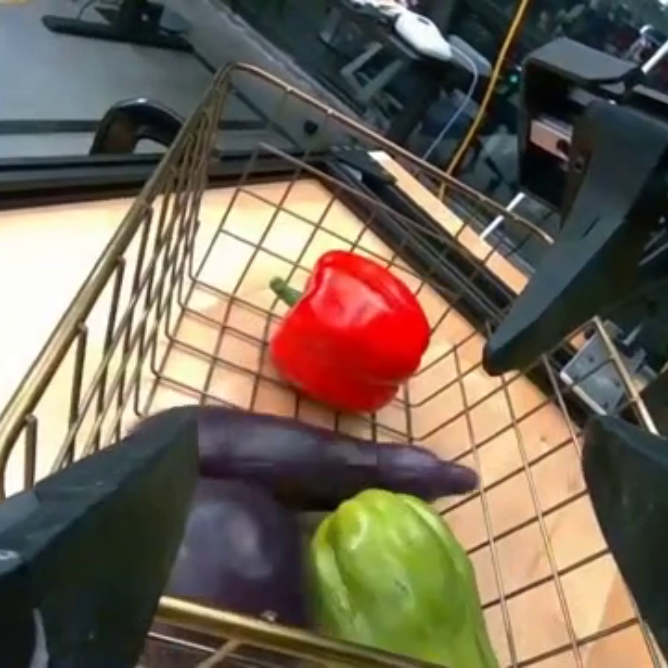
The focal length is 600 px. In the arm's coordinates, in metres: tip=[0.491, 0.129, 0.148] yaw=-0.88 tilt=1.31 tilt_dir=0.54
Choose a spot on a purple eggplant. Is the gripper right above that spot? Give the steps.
Purple eggplant: pixel (294, 487)
Going straight down, the gripper lands: below the picture
Gap right in the picture ~ 0.029 m
Gap up in the picture ~ 0.079 m
Picture right, in the arm's axes = (cos(yaw), sin(yaw)) = (cos(-0.88), sin(-0.88)) = (0.637, -0.771)
Picture up, in the arm's axes = (-sin(yaw), cos(yaw)) = (0.771, 0.637)
Move = gap right * picture right + gap up * picture up = 0.029 * (0.637, -0.771) + 0.079 * (0.771, 0.637) = (0.079, 0.028) m
Target = tip + move = (0.491, 0.129) + (0.079, 0.028) = (0.570, 0.157) m
Length of the move = sqrt(0.079**2 + 0.028**2) = 0.084 m
Lined up (within 0.02 m)? 0.084 >= 0.02, so no
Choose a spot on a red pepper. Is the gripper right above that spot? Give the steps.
Red pepper: pixel (351, 333)
Going straight down, the gripper lands: below the picture
Gap right in the picture ~ 0.044 m
Gap up in the picture ~ 0.166 m
Picture right, in the arm's axes = (cos(yaw), sin(yaw)) = (cos(-0.88), sin(-0.88)) = (0.637, -0.771)
Picture up, in the arm's axes = (-sin(yaw), cos(yaw)) = (0.771, 0.637)
Move = gap right * picture right + gap up * picture up = 0.044 * (0.637, -0.771) + 0.166 * (0.771, 0.637) = (0.156, 0.072) m
Target = tip + move = (0.491, 0.129) + (0.156, 0.072) = (0.647, 0.201) m
Length of the move = sqrt(0.156**2 + 0.072**2) = 0.172 m
Lined up (within 0.02 m)? 0.172 >= 0.02, so no
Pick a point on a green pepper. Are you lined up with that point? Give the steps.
Green pepper: pixel (392, 568)
Going straight down, the gripper lands: below the picture
Gap right in the picture ~ 0.066 m
Gap up in the picture ~ 0.048 m
Picture right, in the arm's axes = (cos(yaw), sin(yaw)) = (cos(-0.88), sin(-0.88)) = (0.637, -0.771)
Picture up, in the arm's axes = (-sin(yaw), cos(yaw)) = (0.771, 0.637)
Move = gap right * picture right + gap up * picture up = 0.066 * (0.637, -0.771) + 0.048 * (0.771, 0.637) = (0.079, -0.020) m
Target = tip + move = (0.491, 0.129) + (0.079, -0.020) = (0.570, 0.109) m
Length of the move = sqrt(0.079**2 + (-0.020)**2) = 0.081 m
Lined up (within 0.02 m)? 0.081 >= 0.02, so no
